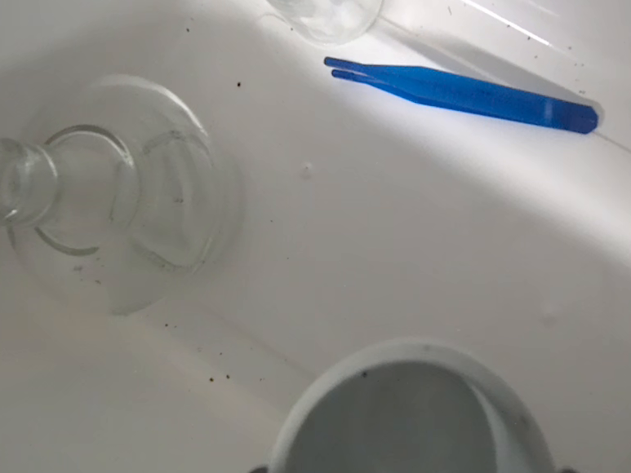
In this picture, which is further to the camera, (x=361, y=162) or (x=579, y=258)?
(x=361, y=162)

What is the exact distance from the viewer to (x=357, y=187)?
0.229 m

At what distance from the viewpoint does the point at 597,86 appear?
195 mm

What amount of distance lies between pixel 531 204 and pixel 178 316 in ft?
0.511

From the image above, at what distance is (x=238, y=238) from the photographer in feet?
0.806

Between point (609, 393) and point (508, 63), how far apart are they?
12.8cm

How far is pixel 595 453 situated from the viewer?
203mm

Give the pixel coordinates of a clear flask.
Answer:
(104,196)

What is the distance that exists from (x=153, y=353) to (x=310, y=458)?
0.595ft

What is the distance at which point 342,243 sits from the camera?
9.13 inches

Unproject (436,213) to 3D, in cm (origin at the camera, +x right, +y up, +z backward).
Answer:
(5.0, 0.9, -21.9)

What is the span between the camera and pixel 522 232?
0.683ft

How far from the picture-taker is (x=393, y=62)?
222 mm

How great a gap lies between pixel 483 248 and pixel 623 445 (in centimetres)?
8.9

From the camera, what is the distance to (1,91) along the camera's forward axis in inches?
7.84

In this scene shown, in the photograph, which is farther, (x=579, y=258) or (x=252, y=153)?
(x=252, y=153)

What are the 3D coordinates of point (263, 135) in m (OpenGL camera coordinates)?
(-0.021, 0.041, -0.242)
